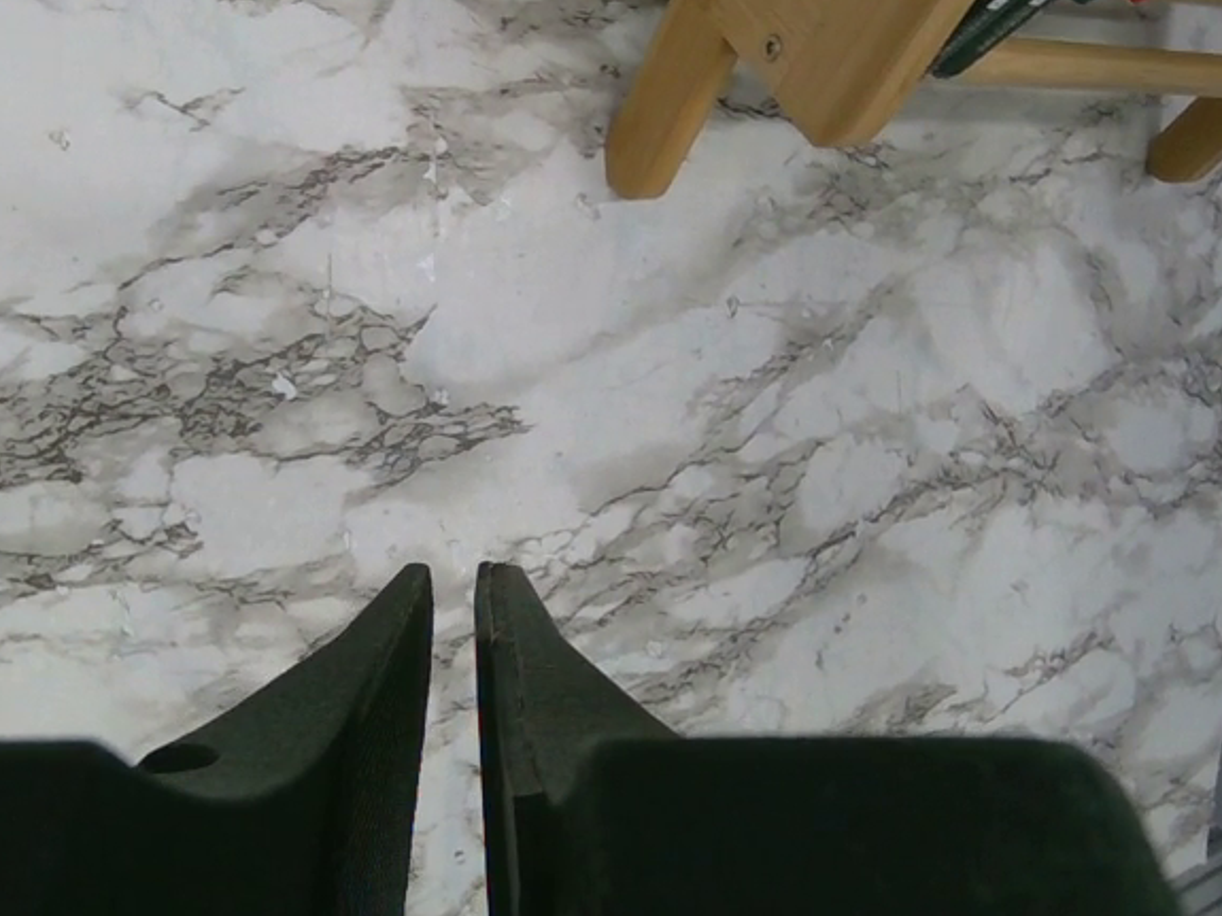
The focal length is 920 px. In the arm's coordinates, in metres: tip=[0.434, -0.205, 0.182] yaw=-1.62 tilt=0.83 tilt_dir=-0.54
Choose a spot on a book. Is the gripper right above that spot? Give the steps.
Book: at (999, 22)
Where the gripper would land: (232, 450)
Offset right in the image ≈ 0.175 m
Offset up in the image ≈ 0.120 m
Image right, in the arm's axes = (cos(yaw), sin(yaw)) = (cos(-1.62), sin(-1.62)) = (-0.049, -0.999)
Image up, in the arm's axes = (-sin(yaw), cos(yaw)) = (0.999, -0.049)
Move = offset right × image right + offset up × image up = 0.175 × (-0.049, -0.999) + 0.120 × (0.999, -0.049) = (0.111, -0.181) m
Target = tip + move = (0.434, -0.205) + (0.111, -0.181) = (0.545, -0.386) m
Length of the move = √(0.111² + (-0.181)²) = 0.212 m
Lined up (within 0.02 m)? 0.212 ≥ 0.02, so no
